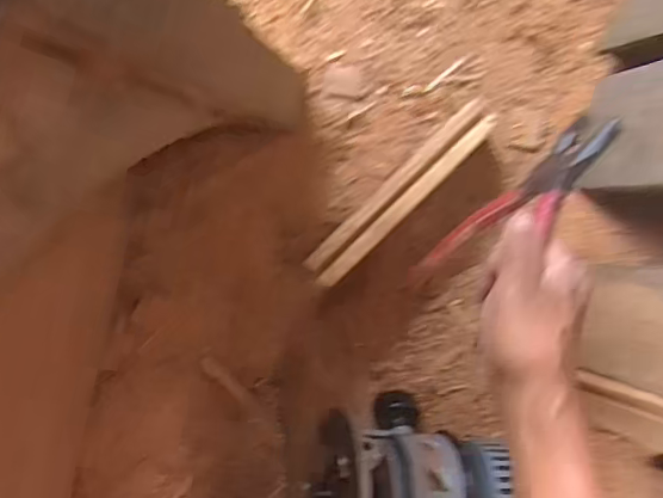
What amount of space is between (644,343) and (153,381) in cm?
49.8

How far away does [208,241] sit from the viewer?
0.725 metres

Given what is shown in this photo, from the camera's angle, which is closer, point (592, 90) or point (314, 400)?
point (592, 90)

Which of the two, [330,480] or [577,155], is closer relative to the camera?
[577,155]

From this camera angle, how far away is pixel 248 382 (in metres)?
0.748

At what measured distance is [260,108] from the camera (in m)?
0.589

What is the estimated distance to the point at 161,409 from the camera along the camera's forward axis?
742 millimetres

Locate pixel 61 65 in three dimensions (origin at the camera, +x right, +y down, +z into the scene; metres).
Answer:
(-0.134, -0.091, 0.333)

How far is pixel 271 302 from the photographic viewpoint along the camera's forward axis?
0.740 m

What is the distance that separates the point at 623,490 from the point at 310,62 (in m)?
0.558

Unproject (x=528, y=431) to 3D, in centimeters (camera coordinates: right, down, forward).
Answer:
(11.3, 10.4, 37.6)

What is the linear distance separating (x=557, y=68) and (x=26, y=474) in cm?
64.9

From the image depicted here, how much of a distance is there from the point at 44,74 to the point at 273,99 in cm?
29.5

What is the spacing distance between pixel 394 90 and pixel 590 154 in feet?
0.981

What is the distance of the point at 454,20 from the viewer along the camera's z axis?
691 mm

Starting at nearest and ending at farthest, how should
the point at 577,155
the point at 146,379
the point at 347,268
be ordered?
the point at 577,155 → the point at 347,268 → the point at 146,379

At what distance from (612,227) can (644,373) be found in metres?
0.162

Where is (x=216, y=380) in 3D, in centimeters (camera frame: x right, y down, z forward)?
(-12.8, 14.7, 74.7)

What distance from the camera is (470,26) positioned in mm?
690

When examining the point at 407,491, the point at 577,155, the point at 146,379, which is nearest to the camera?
the point at 577,155

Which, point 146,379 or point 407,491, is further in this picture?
point 146,379

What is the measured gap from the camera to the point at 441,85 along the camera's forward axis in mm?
703

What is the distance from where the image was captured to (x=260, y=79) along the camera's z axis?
0.561 meters
